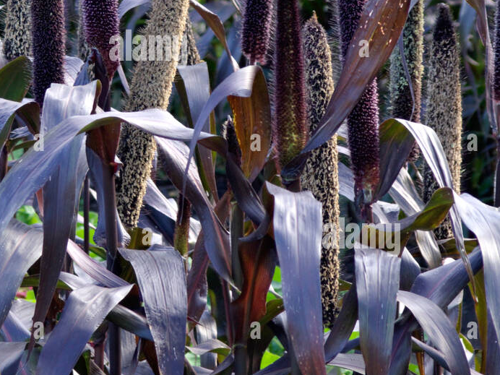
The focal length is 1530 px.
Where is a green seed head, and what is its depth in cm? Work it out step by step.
Position in the image: (322, 162)
Opposite edges: (313, 18), (332, 322)
Size in the image = sqrt((332 - 313)^2 + (322 - 18)^2) = 305 px
Actual size: about 23.4 cm
Distance from the camera = focal length * actual size / size in the image = 1530 * 23.4 / 305 = 117.4 cm
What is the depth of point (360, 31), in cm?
110.9
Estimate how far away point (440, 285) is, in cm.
119.2
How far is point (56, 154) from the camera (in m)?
1.044
